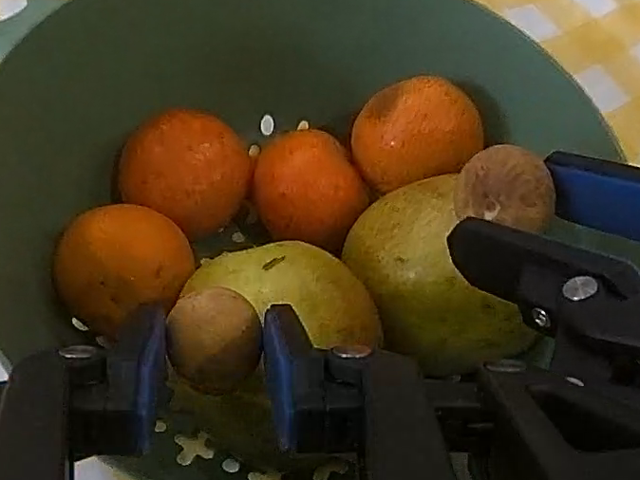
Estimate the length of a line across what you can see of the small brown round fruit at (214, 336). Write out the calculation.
Physical size: about 2.3 cm
Endpoints: (214, 287), (214, 394)
Size in the image = 394 - 287 = 107 px
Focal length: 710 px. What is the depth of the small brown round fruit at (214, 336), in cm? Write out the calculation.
Depth = focal length * physical size / size in the image = 710 * 2.3 / 107 = 15.3 cm
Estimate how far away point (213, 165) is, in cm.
23.6
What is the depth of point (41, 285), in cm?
20.3
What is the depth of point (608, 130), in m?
0.20
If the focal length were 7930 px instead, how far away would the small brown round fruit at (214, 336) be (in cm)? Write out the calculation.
Depth = focal length * physical size / size in the image = 7930 * 2.3 / 107 = 170.5 cm
